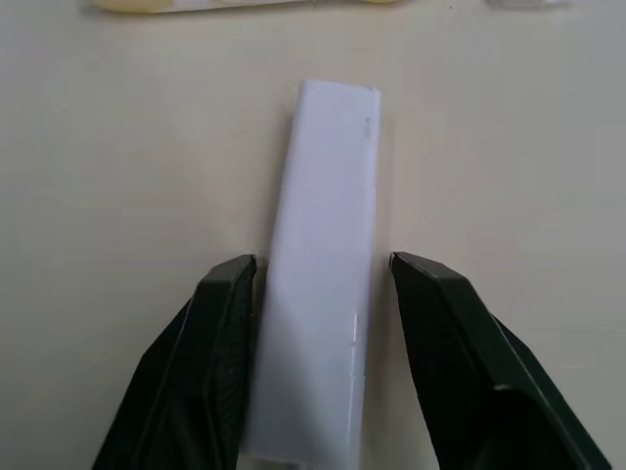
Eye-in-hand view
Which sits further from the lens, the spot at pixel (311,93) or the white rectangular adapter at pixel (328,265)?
the spot at pixel (311,93)
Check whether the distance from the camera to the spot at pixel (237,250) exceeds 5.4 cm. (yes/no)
yes
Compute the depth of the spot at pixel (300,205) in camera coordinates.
9.5 cm
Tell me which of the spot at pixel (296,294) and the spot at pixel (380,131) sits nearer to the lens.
the spot at pixel (296,294)
